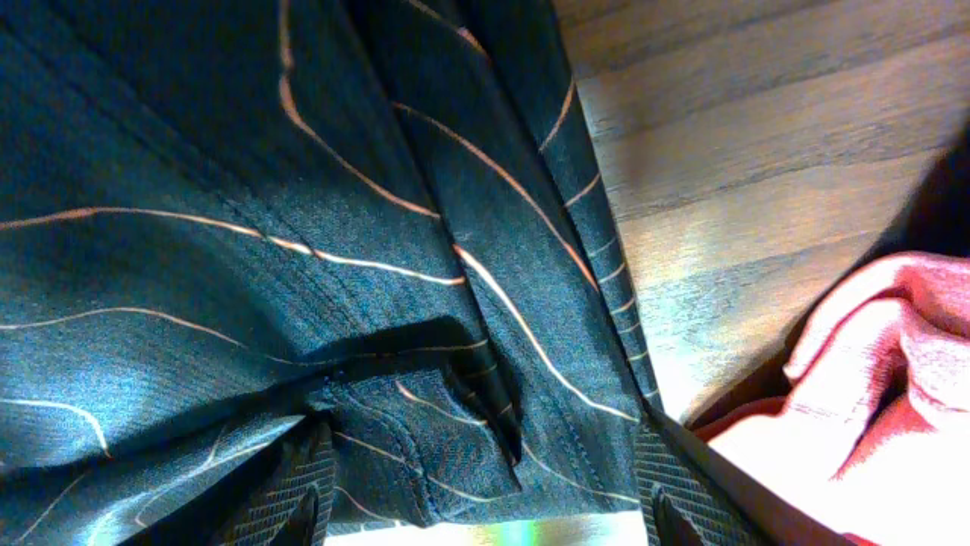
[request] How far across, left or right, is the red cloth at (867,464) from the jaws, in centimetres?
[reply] right: 7.6 cm
